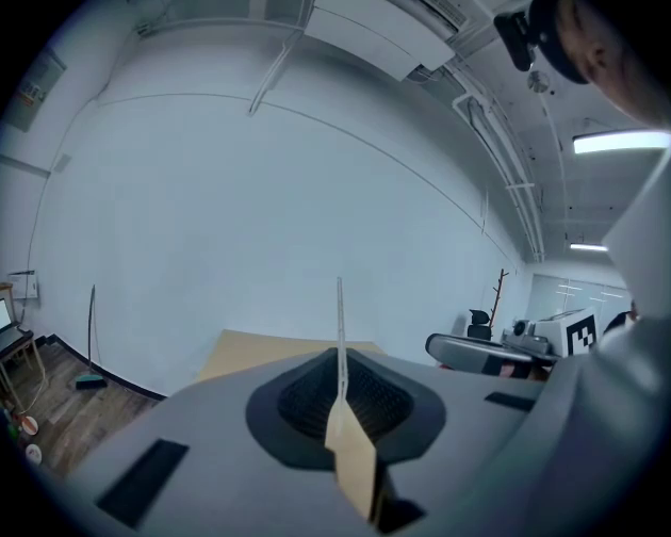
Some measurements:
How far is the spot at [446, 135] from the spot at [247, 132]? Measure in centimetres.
around 183.2cm
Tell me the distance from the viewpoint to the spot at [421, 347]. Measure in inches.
around 52.2in
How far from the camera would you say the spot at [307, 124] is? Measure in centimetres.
around 75.8cm
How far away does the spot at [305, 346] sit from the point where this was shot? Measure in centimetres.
around 83.5cm
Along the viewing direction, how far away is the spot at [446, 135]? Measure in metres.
around 1.183m
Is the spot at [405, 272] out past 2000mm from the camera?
no
